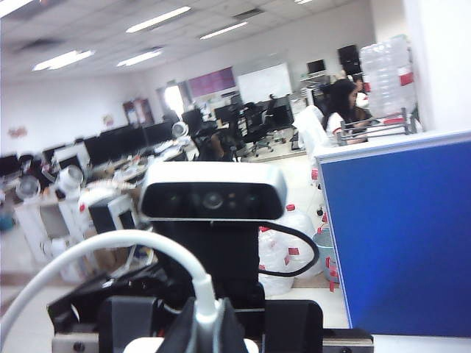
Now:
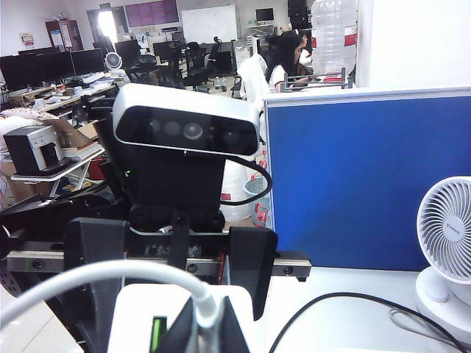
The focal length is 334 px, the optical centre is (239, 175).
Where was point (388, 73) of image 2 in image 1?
[455, 107]
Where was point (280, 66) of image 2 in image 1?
[336, 113]
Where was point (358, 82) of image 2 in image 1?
[422, 120]
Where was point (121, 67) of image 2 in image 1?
[188, 133]
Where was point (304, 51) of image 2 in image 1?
[360, 94]
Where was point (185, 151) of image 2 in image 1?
moved
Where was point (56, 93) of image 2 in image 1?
[132, 164]
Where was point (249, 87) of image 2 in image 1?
[307, 137]
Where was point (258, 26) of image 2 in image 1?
[311, 77]
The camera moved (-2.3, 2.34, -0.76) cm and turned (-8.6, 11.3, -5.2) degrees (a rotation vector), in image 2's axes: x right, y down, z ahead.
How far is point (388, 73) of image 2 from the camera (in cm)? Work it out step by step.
Same point in image 1: (455, 107)
Lens distortion: small
With the camera's turn undone = (455, 107) rotated by (8.6, -11.3, 5.2) degrees = (384, 79)
Parallax in y = 79 - 73 = 6 px, too small to triangulate
Estimated depth ≈ 142.9 cm
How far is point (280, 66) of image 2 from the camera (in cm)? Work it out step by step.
Same point in image 1: (336, 113)
Lens distortion: small
With the camera's turn undone = (336, 113) rotated by (8.6, -11.3, 5.2) degrees = (277, 69)
Parallax in x = 277 - 280 = -3 px, too small to triangulate
Estimated depth ≈ 250.5 cm
